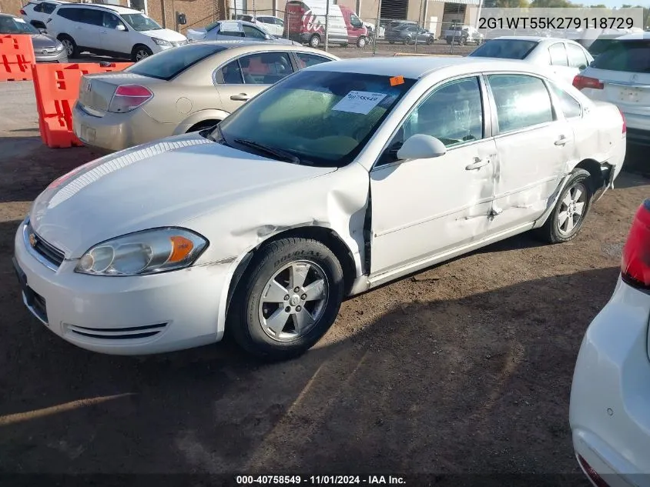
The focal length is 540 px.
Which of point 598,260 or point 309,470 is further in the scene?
point 598,260

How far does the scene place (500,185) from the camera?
3.92 meters

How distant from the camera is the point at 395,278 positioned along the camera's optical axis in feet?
11.7

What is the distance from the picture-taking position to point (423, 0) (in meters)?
42.9

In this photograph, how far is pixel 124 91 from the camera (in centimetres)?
560

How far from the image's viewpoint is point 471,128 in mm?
3731

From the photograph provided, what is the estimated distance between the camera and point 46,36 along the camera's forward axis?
14955 mm

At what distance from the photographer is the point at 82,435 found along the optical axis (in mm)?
2568

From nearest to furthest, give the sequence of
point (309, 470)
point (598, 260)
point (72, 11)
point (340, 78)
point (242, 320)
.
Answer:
1. point (309, 470)
2. point (242, 320)
3. point (340, 78)
4. point (598, 260)
5. point (72, 11)

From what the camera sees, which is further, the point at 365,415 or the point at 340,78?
the point at 340,78

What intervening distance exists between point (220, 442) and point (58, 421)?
0.82 meters

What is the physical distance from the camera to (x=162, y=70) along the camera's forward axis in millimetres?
6088

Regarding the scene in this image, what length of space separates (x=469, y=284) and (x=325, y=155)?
5.45 ft

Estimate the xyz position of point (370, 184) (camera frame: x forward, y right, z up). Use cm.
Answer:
(316, 27, 35)

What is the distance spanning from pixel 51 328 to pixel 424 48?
33.6m

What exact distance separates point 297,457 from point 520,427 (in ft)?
3.71

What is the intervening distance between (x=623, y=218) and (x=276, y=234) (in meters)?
4.49

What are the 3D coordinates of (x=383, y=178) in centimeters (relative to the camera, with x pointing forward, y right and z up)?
(322, 35, 39)

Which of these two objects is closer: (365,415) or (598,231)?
(365,415)

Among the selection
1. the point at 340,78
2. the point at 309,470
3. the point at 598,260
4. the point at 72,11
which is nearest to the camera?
the point at 309,470

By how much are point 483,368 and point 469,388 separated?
0.23 metres

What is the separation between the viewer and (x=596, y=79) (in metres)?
7.36

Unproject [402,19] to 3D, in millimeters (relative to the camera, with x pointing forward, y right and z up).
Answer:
(46191, 6648, 19251)
